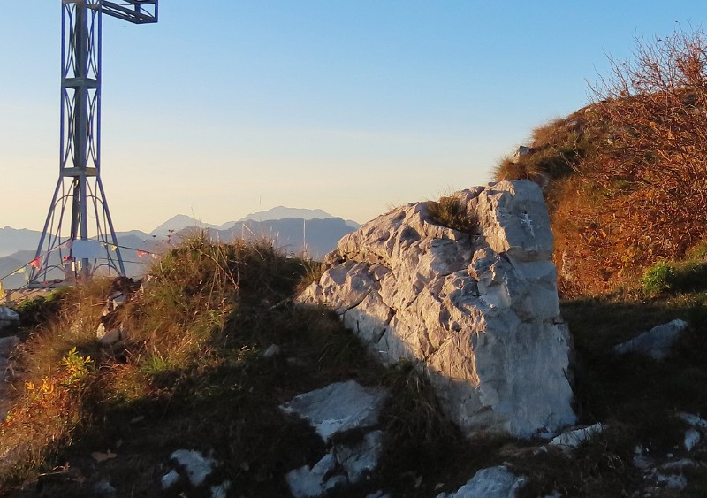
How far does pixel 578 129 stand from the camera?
19.6m

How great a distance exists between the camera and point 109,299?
397 inches

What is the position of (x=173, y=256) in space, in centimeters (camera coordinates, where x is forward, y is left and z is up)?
(942, 211, -10)

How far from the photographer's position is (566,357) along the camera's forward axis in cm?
724

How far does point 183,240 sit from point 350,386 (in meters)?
3.25

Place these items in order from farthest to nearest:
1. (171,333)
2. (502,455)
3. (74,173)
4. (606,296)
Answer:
1. (74,173)
2. (606,296)
3. (171,333)
4. (502,455)

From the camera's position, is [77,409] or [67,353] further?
[67,353]

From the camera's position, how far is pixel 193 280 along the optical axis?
9.09 meters

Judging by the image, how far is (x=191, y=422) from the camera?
280 inches

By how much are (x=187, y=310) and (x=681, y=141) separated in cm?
1006

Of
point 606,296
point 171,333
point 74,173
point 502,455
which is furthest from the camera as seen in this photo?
point 74,173

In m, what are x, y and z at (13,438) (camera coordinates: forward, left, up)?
(7.29, 3.04, -1.72)

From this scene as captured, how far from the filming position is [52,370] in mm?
8769

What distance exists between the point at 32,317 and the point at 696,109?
11.9 m

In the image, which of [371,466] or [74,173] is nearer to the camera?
[371,466]

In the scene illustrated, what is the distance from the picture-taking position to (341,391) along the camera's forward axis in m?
7.41

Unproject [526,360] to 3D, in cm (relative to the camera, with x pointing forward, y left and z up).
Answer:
(704, -164, -106)

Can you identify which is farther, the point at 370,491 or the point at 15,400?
the point at 15,400

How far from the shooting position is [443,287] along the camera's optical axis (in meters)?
7.53

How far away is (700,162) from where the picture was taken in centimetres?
1362

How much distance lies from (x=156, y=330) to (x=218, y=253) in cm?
112

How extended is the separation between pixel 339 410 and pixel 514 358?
67.2 inches

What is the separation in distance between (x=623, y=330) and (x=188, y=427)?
5321 mm
